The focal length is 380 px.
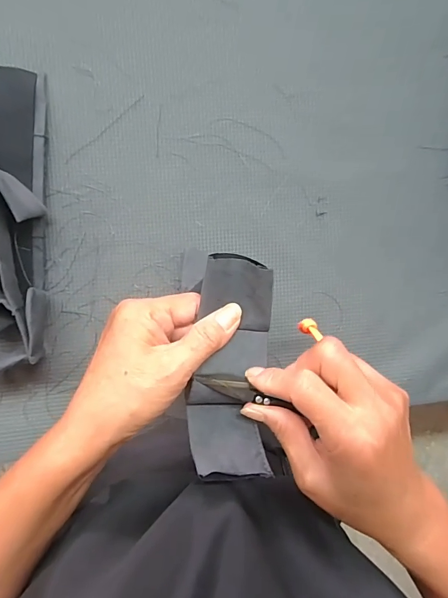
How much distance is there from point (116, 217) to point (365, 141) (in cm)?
23.2

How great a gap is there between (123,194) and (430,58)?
31.1 centimetres

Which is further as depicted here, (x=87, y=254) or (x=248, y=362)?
(x=87, y=254)

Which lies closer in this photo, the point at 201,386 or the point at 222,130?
the point at 201,386

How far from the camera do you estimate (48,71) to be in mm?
299

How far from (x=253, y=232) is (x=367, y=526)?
228mm

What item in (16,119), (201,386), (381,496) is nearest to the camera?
(381,496)

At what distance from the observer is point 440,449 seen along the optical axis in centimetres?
128.9

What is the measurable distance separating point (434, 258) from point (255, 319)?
224 mm

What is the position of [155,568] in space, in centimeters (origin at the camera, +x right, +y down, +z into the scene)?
(-3.1, 12.0, 17.2)

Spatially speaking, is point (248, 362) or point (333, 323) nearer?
point (248, 362)

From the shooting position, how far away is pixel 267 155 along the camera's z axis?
32.8 centimetres

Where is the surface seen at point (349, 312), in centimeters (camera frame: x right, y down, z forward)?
(11.7, 1.3, 35.3)

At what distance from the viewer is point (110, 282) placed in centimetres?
31.9

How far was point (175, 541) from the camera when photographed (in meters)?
0.18

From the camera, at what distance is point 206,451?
213 millimetres

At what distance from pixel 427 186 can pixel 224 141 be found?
195 mm

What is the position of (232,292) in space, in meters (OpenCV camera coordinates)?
(0.005, -0.004, 0.229)

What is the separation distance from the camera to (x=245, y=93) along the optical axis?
0.32 metres

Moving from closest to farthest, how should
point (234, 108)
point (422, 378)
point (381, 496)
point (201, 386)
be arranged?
point (381, 496)
point (201, 386)
point (234, 108)
point (422, 378)

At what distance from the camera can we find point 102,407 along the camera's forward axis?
19.9 centimetres

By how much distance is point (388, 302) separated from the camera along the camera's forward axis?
0.35 meters

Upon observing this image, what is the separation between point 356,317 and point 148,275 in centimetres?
19.5
